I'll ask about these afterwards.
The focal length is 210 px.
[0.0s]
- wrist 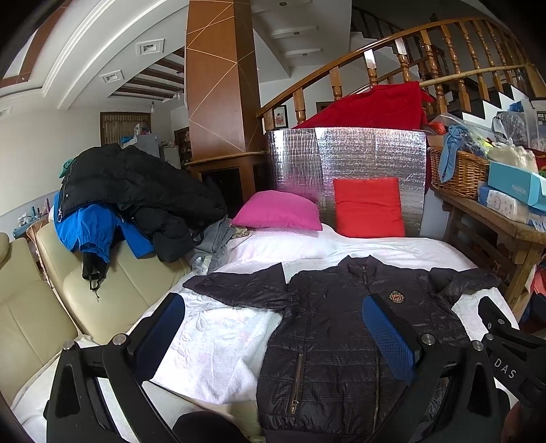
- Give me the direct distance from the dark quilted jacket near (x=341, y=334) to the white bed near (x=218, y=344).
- 30cm.
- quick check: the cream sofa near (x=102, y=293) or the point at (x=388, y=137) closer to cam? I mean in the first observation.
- The cream sofa near (x=102, y=293).
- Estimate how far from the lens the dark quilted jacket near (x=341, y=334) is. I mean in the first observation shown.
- 43cm.
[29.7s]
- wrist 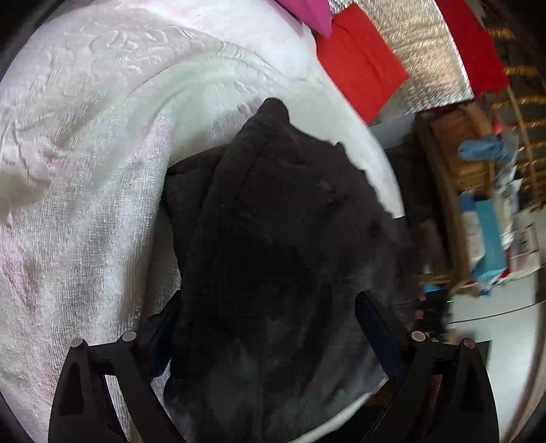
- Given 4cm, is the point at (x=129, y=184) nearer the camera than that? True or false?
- False.
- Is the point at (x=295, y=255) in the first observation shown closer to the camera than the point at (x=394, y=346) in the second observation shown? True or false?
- False.
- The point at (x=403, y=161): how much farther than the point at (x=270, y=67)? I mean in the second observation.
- 73cm.
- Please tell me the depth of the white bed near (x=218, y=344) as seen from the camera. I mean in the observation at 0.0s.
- 46cm.
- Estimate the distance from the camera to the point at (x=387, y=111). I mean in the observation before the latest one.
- 93cm.
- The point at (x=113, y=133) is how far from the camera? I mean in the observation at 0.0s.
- 296cm.
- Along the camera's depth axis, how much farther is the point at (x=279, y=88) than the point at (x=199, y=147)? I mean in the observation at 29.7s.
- 11cm.
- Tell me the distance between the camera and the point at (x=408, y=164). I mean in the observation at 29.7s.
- 98cm.
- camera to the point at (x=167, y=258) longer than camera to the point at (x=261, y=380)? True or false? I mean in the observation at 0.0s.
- True.
